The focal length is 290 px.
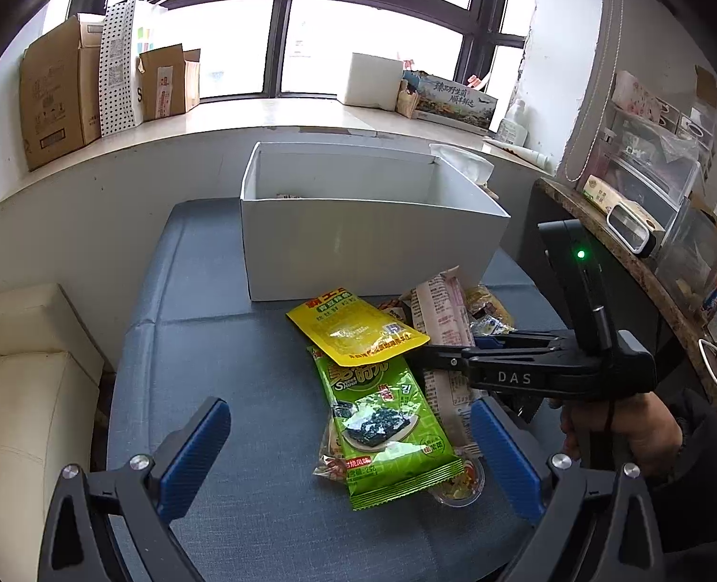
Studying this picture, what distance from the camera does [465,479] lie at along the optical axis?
0.555 feet

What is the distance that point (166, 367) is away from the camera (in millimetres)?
223

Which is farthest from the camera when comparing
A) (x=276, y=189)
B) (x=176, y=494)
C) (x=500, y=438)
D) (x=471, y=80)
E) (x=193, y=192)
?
(x=471, y=80)

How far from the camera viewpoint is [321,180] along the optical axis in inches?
16.80

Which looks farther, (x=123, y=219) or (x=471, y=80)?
(x=471, y=80)

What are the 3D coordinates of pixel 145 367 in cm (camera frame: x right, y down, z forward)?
(-20.4, 6.8, 21.7)

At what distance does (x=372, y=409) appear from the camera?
0.20 metres

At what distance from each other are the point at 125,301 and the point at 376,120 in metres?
0.73

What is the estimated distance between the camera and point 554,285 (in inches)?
41.31

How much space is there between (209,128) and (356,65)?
51.3 centimetres

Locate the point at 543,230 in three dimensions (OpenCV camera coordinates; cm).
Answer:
(10.9, -3.8, 14.5)

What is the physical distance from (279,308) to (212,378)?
104mm

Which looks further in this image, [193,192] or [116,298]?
[116,298]

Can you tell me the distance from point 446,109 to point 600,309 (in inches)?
34.06

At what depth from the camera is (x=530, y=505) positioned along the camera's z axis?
0.05m

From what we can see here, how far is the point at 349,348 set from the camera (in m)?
0.23

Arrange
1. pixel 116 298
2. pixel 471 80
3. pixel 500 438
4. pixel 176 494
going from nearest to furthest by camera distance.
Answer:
pixel 176 494 → pixel 500 438 → pixel 116 298 → pixel 471 80

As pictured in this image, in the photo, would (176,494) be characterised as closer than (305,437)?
Yes

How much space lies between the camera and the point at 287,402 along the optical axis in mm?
226

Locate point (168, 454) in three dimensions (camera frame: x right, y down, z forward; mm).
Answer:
(-57, 48, 63)

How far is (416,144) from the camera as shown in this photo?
1.695ft

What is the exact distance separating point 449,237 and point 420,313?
94mm

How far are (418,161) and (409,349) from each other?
34.2cm
